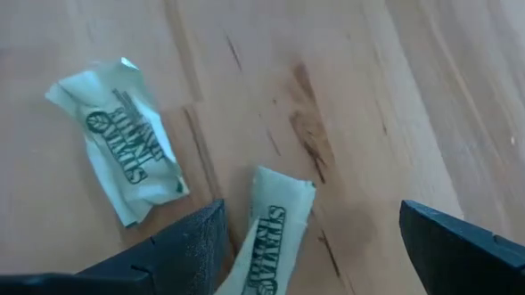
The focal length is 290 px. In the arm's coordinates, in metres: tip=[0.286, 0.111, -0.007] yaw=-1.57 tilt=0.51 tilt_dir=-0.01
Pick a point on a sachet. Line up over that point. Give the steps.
Sachet: pixel (266, 251)
Going straight down, the gripper lands at: (316, 211)
Offset right in the image ~ -0.019 m
Offset up in the image ~ -0.015 m
Image right, in the arm's axes = (cos(yaw), sin(yaw)) = (cos(-1.57), sin(-1.57)) = (0.001, -1.000)
Image up, in the arm's axes = (-sin(yaw), cos(yaw)) = (1.000, 0.001)
Move = offset right * image right + offset up * image up = -0.019 * (0.001, -1.000) + (-0.015) * (1.000, 0.001) = (-0.015, 0.019) m
Target = tip + move = (0.286, 0.111) + (-0.015, 0.019) = (0.271, 0.130) m
Length of the move = sqrt((-0.015)**2 + 0.019**2) = 0.024 m
Lined up before moving (within 0.02 m)? 0.024 >= 0.02, so no
